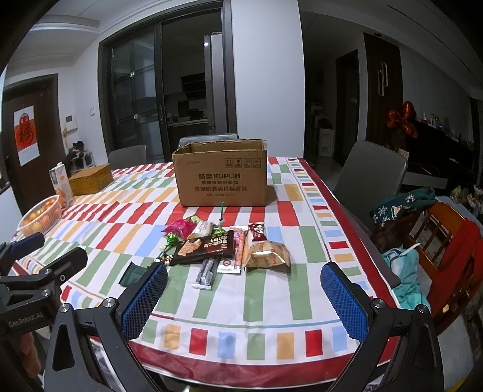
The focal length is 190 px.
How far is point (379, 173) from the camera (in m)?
0.654
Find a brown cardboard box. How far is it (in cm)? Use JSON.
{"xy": [213, 173], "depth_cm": 43.9}
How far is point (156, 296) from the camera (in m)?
0.087
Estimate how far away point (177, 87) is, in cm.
312.1
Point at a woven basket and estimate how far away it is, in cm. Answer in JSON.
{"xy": [91, 180], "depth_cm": 62.5}
